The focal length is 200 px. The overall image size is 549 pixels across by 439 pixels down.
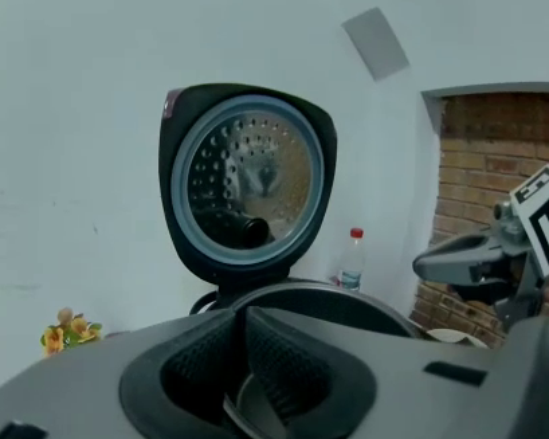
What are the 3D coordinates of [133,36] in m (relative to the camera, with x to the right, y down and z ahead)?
(-0.256, -0.358, 0.245)

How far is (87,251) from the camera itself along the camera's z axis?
29.2 cm

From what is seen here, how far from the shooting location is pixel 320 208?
0.337 meters

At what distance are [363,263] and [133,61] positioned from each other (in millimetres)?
682

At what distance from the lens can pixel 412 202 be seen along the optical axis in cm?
62.0

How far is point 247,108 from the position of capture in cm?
21.9

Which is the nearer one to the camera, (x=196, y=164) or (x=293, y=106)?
(x=196, y=164)

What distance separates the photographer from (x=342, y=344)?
0.073 m

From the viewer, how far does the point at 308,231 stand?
0.337 metres

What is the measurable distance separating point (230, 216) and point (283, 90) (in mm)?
381

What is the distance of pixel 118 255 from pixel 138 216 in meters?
0.093

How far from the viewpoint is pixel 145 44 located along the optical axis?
26.4 cm

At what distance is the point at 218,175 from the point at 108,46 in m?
0.360

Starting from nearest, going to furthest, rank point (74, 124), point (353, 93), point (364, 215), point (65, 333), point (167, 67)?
point (65, 333)
point (74, 124)
point (167, 67)
point (353, 93)
point (364, 215)

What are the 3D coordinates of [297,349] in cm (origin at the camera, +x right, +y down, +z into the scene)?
(1.1, 5.3, 7.5)

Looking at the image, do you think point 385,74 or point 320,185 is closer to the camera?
point 320,185

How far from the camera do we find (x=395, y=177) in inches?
25.86

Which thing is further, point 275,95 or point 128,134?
point 128,134

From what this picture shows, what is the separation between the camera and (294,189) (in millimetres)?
309

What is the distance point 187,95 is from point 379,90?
0.742m

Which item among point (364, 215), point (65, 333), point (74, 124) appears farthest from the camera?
point (364, 215)

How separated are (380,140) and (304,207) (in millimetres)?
546

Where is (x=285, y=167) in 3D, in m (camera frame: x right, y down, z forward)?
(0.016, -0.074, 0.285)
